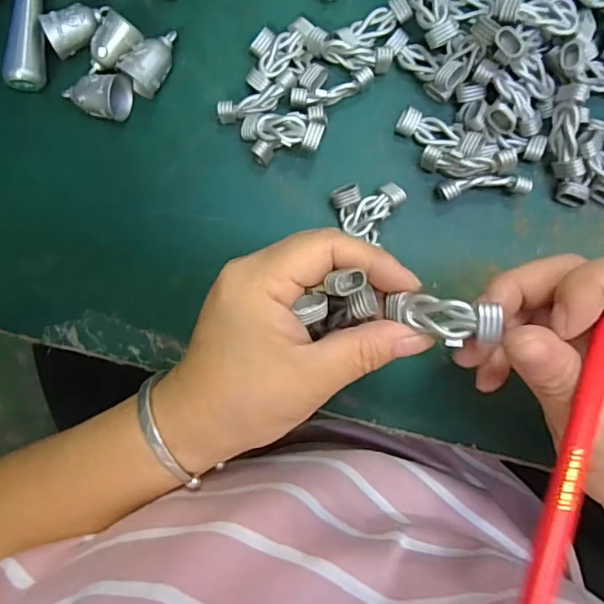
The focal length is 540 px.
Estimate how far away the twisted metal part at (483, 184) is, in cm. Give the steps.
Endpoints: (434, 191), (533, 183)
Actual size ≈ 5.2 cm
Size in pixels = sqrt((533 - 434)^2 + (191 - 183)^2) = 99 px
Distance from the camera = focal length * actual size / size in pixels = 540 * 5.2 / 99 = 28.4 cm
